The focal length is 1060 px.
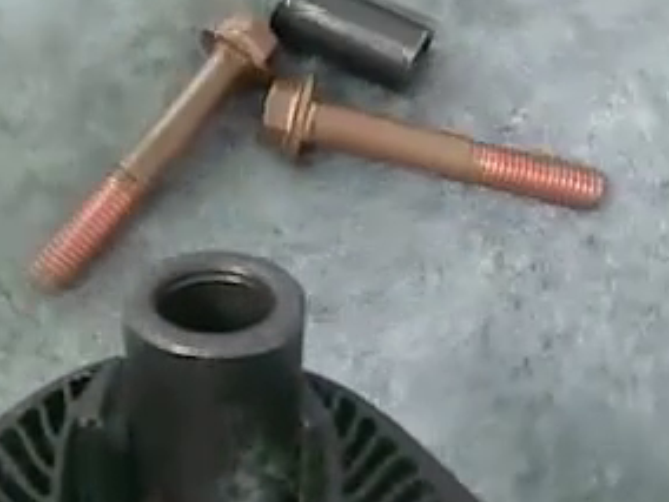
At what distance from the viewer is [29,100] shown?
24.4cm

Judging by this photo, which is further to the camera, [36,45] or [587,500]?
[36,45]

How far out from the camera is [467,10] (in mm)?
255

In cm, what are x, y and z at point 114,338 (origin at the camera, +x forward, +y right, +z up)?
(22.5, -4.7, -1.9)

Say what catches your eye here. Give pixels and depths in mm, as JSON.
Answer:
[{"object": "sleeve", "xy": [213, 484], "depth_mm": 114}]

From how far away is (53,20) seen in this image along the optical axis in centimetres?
25.1

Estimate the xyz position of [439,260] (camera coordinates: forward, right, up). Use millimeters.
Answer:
(233, 23, -2)

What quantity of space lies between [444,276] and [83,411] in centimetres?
12.9

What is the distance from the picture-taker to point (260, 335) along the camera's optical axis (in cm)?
10.8

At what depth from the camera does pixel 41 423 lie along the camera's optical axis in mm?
114

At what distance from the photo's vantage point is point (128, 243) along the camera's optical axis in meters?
0.232

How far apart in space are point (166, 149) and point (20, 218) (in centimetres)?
3.7

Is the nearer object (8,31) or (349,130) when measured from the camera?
(349,130)

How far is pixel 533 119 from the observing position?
9.66 inches

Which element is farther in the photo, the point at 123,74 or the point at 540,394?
the point at 123,74

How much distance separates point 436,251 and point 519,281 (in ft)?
0.061

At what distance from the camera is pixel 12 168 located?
0.237 metres

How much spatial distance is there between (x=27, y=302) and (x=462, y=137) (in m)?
0.101
